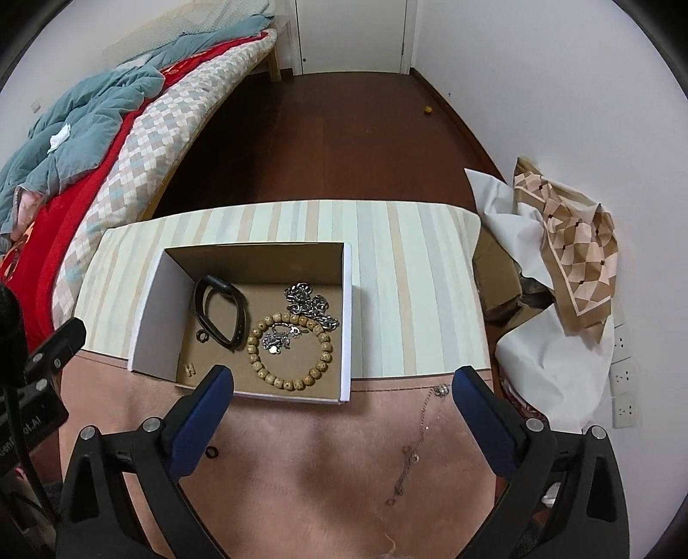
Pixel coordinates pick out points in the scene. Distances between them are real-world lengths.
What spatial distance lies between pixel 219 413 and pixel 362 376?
0.161 metres

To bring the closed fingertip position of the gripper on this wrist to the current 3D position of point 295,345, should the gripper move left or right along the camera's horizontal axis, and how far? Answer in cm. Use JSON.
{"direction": "left", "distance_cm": 4.5}

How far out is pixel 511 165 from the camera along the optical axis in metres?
0.812

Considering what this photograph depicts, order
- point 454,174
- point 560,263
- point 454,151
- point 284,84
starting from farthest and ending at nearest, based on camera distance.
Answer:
1. point 284,84
2. point 454,151
3. point 454,174
4. point 560,263

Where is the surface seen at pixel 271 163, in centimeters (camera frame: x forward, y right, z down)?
(102.9, -30.5, -56.1)

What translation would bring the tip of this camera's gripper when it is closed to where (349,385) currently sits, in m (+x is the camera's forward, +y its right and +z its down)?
(0.031, 0.004, 0.023)

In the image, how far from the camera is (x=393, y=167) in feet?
3.300

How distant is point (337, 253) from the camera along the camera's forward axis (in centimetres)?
21.9

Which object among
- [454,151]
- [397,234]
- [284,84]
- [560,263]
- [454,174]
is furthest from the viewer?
[284,84]

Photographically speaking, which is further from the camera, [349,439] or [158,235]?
[158,235]

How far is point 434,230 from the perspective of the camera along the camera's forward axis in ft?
0.988

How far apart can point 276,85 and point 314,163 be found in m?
1.166

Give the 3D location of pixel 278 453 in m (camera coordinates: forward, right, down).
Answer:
(0.200, -0.057, 0.144)

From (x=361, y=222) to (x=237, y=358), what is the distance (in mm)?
203

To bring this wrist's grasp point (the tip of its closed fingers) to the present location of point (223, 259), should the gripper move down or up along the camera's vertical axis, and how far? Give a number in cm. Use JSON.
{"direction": "up", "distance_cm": 6.6}

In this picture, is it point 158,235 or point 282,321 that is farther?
point 158,235

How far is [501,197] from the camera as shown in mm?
644

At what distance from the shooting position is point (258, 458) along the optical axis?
0.197 meters

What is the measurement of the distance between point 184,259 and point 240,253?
0.066 m

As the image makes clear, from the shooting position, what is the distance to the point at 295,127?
45.79 inches

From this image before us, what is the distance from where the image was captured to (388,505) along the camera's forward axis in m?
0.177

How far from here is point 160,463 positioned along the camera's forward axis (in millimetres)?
46

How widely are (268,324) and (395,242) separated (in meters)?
0.163

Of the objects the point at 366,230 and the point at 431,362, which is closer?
the point at 431,362

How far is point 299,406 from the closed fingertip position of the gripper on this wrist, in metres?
0.118

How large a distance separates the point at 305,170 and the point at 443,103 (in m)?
1.054

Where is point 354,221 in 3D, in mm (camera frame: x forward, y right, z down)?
(306, 15, -84)
